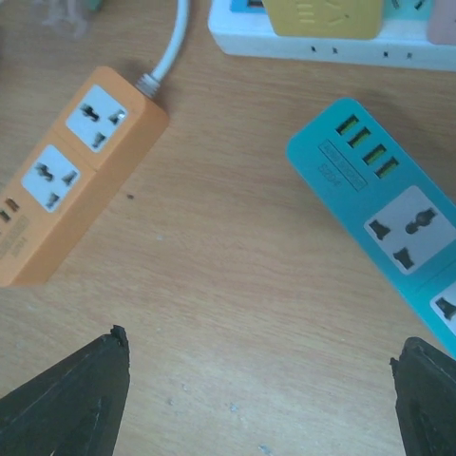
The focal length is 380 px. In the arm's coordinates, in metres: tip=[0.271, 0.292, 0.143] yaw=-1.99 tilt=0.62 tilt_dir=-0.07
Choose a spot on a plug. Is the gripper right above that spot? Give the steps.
Plug: at (106, 128)
Spot straight below the gripper: (316, 309)
Offset right in the picture ≈ -0.124 m
Offset up in the picture ≈ 0.112 m
Picture right, in the arm's axes = (cos(yaw), sin(yaw)) = (cos(-1.99), sin(-1.99)) = (-0.407, -0.913)
Picture up, in the arm's axes = (-sin(yaw), cos(yaw)) = (0.913, -0.407)
Move = offset right * picture right + offset up * picture up = -0.124 * (-0.407, -0.913) + 0.112 * (0.913, -0.407) = (0.153, 0.068) m
Target = tip + move = (0.271, 0.292) + (0.153, 0.068) = (0.424, 0.360) m
Distance to move = sqrt(0.153^2 + 0.068^2) = 0.167 m
Lined up (within 0.02 m)? 0.167 >= 0.02, so no
